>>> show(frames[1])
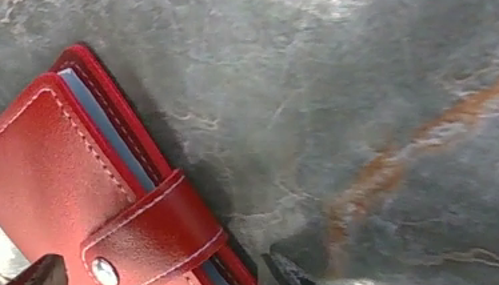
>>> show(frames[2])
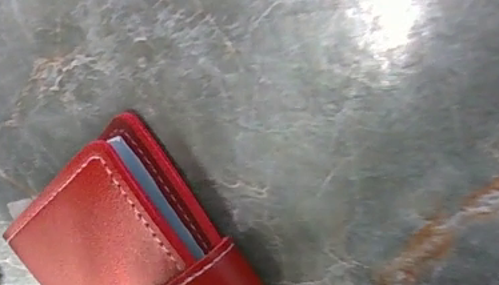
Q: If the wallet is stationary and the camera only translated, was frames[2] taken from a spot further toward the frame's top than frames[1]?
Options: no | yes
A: yes
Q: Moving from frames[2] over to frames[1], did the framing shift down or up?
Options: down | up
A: down
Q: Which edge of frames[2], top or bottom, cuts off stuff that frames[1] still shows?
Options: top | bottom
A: bottom
